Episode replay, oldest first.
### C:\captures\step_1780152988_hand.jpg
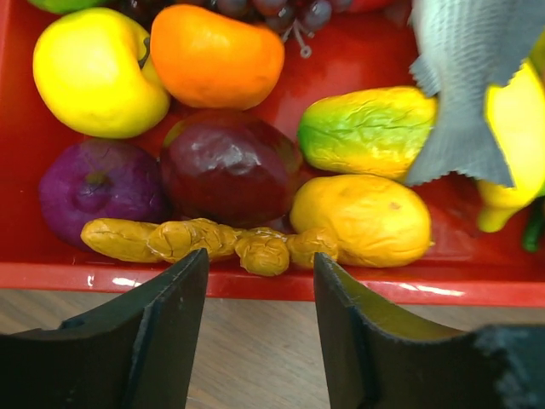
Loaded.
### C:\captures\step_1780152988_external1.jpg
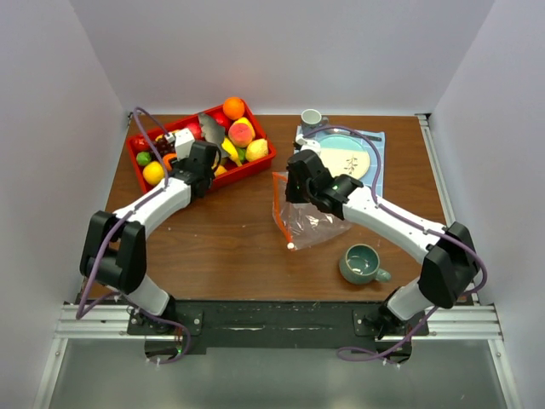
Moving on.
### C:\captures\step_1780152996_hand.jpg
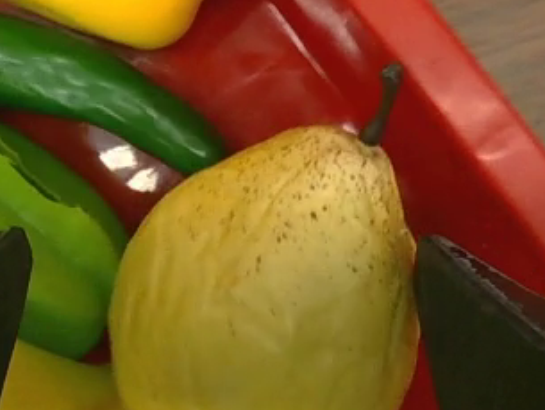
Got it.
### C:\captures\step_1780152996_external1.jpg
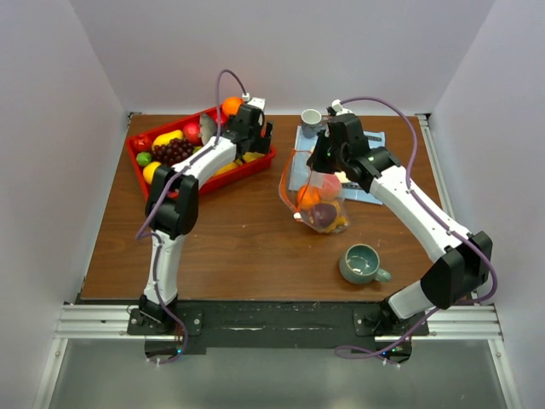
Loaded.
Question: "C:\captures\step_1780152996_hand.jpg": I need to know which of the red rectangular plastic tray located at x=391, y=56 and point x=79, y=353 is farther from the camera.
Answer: point x=79, y=353

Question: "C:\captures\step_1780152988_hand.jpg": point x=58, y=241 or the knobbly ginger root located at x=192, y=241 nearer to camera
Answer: the knobbly ginger root located at x=192, y=241

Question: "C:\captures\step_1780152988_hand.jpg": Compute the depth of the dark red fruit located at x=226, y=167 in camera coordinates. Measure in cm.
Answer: 17.1 centimetres

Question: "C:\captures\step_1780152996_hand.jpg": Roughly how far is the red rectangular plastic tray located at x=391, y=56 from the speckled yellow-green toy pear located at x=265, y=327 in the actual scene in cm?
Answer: 6.0 centimetres

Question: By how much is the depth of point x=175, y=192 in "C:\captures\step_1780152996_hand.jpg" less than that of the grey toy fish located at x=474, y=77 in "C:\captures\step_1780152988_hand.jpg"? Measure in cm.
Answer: 3.0 centimetres

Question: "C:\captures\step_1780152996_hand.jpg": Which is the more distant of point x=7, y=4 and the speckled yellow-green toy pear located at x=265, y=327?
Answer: point x=7, y=4

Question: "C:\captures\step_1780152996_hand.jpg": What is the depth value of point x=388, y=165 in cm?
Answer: 15.3 centimetres

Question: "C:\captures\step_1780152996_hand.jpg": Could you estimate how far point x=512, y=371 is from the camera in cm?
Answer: 9.7 centimetres

